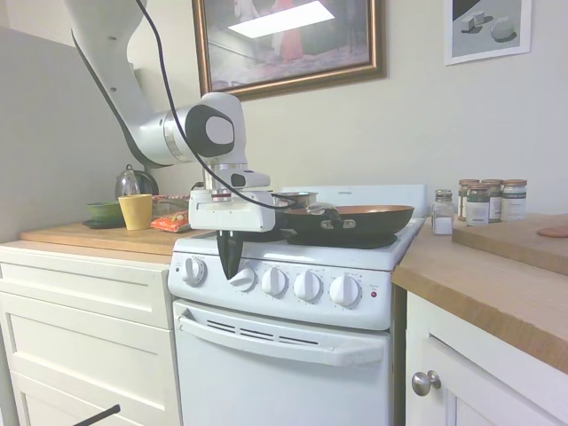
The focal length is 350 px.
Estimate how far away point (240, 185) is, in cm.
61.9
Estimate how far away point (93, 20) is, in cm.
44.4
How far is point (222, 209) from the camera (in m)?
0.669
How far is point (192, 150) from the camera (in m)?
0.557
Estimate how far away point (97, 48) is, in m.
0.486
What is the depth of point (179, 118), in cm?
54.8
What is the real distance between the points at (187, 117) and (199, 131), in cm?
2.7
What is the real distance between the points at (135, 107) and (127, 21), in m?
0.153
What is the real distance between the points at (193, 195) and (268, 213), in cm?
18.1
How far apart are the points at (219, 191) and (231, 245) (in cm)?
10.6
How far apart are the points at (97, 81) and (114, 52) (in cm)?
5.9
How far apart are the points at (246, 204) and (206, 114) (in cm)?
17.2
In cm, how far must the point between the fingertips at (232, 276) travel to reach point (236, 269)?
1.8
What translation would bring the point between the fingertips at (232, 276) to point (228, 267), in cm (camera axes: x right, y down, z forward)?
-0.7, -1.9, -1.2
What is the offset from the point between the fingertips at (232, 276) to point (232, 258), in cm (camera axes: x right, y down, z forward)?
0.3, -3.8, -2.0
